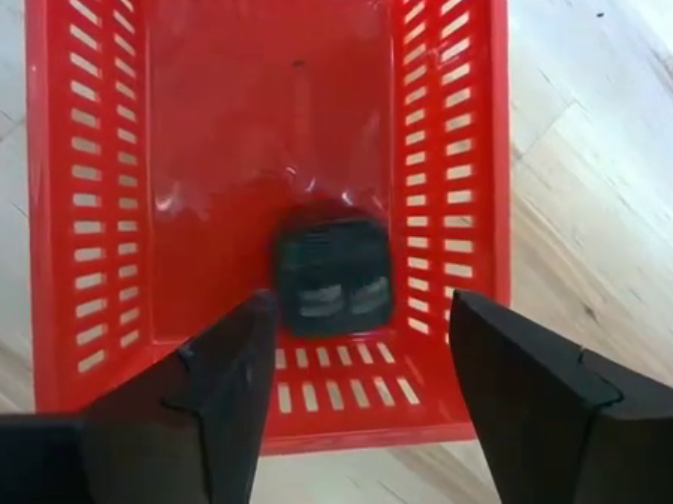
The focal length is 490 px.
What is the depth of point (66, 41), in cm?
12.5
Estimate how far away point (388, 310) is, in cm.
16.4
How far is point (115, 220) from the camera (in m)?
0.15
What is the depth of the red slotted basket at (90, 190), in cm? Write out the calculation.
Real size ≈ 12.5 cm
Opposite edges: (29, 210), (509, 210)
Size in pixels = 509 - 29 = 480 px
Distance from the camera = focal length × real size / size in pixels = 490 × 12.5 / 480 = 12.8 cm
